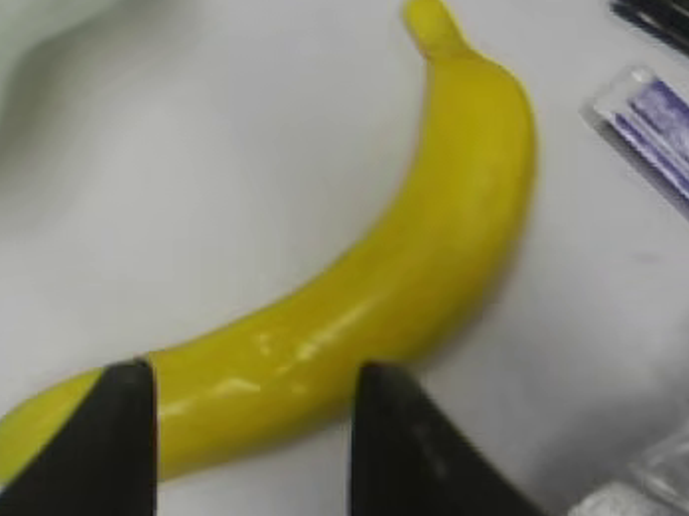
In the tool frame, the black pen is offset from the fingertips by 12.0 cm right, 1.6 cm up and 17.9 cm forward.
The along-axis distance from the fingertips to the eraser works out to 15.9 cm.
The approach-axis offset between the TCP and the banana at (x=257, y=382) is 11.2 cm.
Centering the tool tip on the banana calls for a sideways translation of 0.4 cm right.
